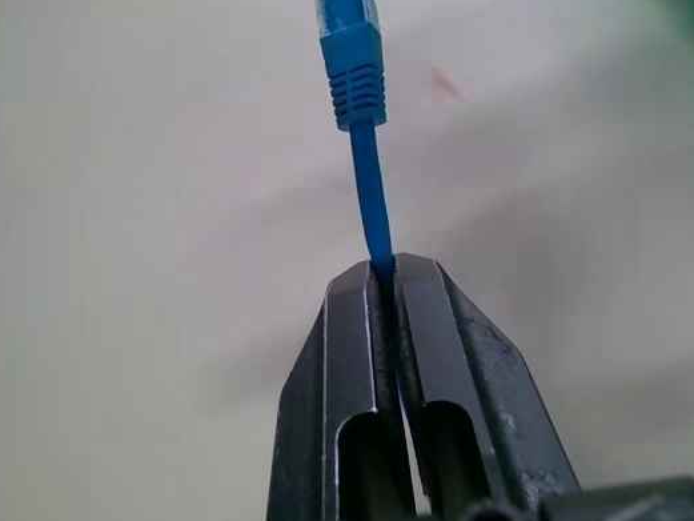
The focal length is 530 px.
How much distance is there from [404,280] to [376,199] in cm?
1.5

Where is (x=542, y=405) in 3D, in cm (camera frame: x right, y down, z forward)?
(2.4, 1.7, 6.4)

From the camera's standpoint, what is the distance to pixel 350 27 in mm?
95

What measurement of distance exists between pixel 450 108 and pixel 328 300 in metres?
0.10

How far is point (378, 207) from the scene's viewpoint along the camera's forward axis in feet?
0.29

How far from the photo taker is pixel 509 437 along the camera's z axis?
6.0 cm

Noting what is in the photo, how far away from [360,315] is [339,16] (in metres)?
0.06

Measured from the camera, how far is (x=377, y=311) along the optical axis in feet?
0.27

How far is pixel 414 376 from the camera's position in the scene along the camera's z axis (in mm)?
68

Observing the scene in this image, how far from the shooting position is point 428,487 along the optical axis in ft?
0.21

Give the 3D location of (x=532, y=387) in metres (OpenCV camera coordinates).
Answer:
(0.023, 0.016, 0.066)

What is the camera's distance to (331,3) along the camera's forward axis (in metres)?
0.10

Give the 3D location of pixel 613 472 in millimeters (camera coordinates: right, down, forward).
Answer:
(61, 49, 121)

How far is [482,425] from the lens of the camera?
2.41 inches

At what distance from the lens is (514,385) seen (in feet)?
0.21
